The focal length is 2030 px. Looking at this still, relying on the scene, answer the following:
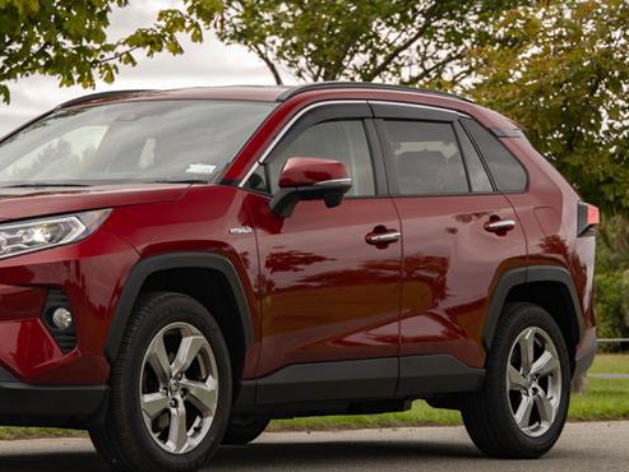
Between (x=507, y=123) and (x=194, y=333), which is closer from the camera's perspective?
(x=194, y=333)

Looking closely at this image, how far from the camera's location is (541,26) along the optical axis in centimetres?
2315

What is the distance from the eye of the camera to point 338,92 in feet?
36.9

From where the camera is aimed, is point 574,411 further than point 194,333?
Yes

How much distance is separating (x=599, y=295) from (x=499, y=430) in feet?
165

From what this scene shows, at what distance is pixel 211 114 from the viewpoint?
423 inches

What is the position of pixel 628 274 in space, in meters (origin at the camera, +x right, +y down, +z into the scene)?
(9.74, 1.22, 64.38)

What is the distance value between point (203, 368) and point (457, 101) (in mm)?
3103

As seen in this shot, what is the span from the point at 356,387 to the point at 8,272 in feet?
7.61

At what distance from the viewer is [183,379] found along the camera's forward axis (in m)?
9.69

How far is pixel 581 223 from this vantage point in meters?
12.8

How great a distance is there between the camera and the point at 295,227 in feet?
33.7

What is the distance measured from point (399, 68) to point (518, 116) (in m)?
3.26

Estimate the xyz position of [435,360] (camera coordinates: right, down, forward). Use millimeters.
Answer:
(660, 681, 11214)

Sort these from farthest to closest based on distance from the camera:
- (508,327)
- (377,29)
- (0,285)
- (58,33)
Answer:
(377,29) → (58,33) → (508,327) → (0,285)

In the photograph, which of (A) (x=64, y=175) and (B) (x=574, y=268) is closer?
(A) (x=64, y=175)

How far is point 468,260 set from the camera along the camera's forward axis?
11.5 m

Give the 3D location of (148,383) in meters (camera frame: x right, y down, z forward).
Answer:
(-0.78, 0.70, 9.57)

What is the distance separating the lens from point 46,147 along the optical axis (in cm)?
1087

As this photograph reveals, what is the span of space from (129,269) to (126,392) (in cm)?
57

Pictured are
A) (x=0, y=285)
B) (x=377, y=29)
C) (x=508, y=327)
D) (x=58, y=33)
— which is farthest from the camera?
(x=377, y=29)

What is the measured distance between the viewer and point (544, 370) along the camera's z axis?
12.2 m

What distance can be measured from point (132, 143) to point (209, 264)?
46.2 inches
